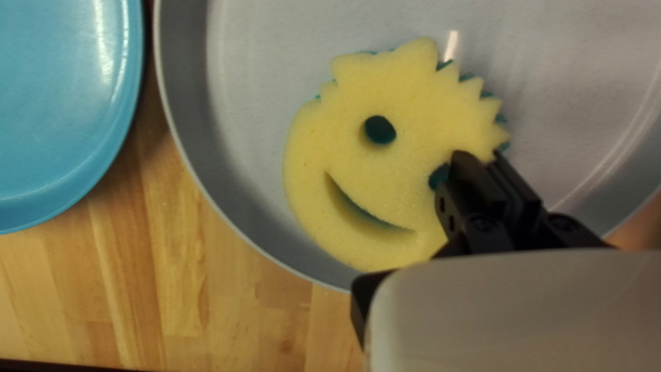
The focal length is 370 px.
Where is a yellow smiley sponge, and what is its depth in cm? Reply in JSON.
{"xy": [377, 133], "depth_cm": 16.6}
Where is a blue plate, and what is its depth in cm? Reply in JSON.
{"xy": [70, 39], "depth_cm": 17.8}
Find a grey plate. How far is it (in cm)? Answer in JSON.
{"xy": [563, 54], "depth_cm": 17.4}
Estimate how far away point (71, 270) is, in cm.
24.3
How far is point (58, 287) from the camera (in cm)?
25.0
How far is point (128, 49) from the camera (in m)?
0.175
